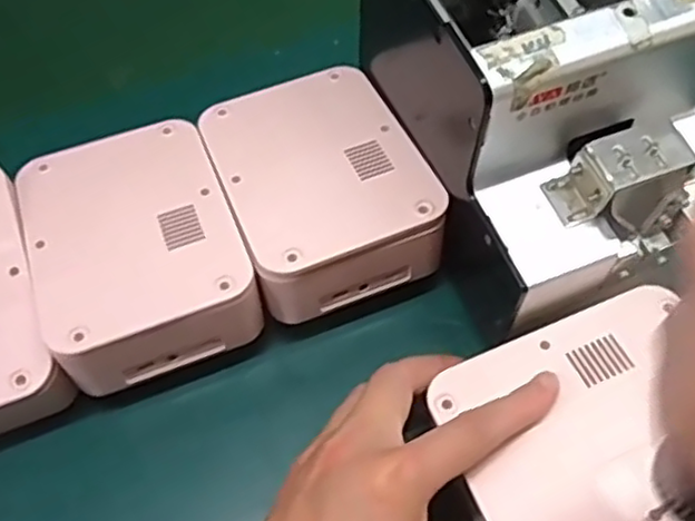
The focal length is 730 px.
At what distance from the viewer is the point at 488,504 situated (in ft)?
0.974

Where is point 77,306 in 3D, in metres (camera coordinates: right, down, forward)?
(-0.123, 0.021, 0.332)

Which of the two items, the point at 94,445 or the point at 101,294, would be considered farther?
the point at 94,445

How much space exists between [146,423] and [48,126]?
8.88 inches

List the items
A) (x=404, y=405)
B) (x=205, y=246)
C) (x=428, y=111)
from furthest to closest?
1. (x=428, y=111)
2. (x=205, y=246)
3. (x=404, y=405)

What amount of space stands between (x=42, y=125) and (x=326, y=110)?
0.700 ft

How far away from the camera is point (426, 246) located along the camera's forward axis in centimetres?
36.2

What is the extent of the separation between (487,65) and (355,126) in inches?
4.60

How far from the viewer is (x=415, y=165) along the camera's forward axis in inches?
14.45

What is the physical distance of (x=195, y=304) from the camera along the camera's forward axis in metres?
0.330

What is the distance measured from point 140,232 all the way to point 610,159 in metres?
0.220

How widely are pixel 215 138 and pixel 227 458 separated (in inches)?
6.52

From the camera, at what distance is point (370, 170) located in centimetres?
36.6

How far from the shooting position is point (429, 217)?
34.8 cm

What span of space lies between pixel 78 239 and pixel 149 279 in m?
0.047

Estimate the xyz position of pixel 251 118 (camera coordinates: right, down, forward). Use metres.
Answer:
(-0.052, -0.077, 0.395)

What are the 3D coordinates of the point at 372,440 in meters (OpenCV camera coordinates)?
(0.010, 0.072, 0.293)

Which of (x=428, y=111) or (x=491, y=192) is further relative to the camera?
(x=428, y=111)

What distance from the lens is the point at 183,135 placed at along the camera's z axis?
1.290 ft

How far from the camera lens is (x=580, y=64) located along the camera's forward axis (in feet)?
0.941

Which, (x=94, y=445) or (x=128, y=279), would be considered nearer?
(x=128, y=279)

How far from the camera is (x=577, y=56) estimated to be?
0.287 m

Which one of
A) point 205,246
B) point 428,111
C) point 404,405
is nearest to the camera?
point 404,405
